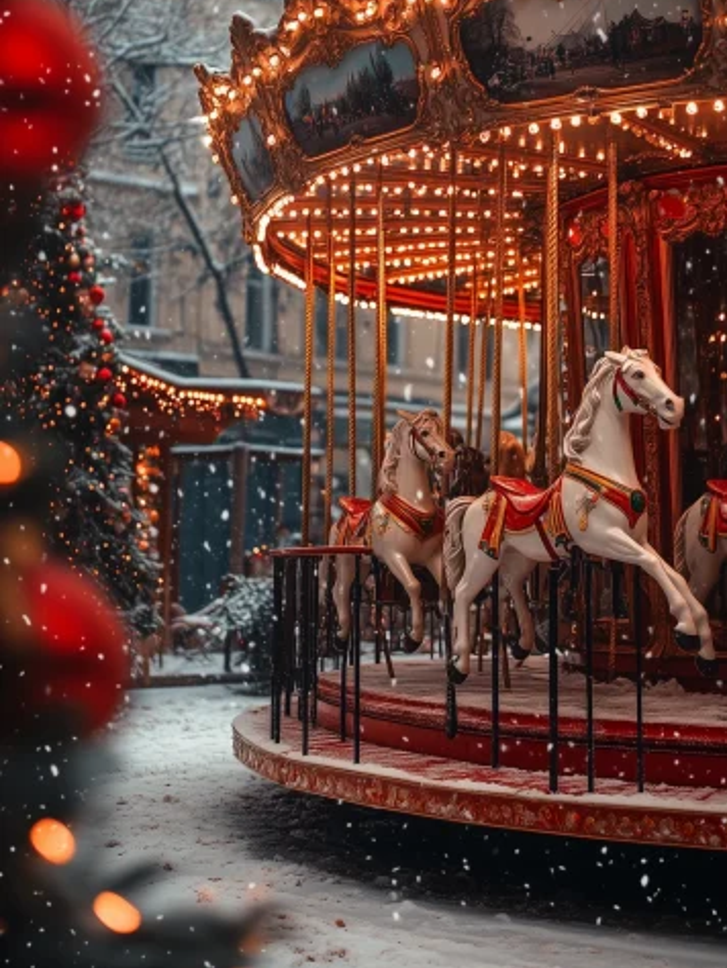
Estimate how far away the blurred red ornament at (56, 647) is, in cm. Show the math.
Edges: (60, 561), (60, 736)
Real span ≈ 29.6 cm
Span in the image = 736 − 561 = 175 px
Focal length ≈ 1470 px
Depth = focal length × real span / span in the image = 1470 × 29.6 / 175 = 248.6 cm
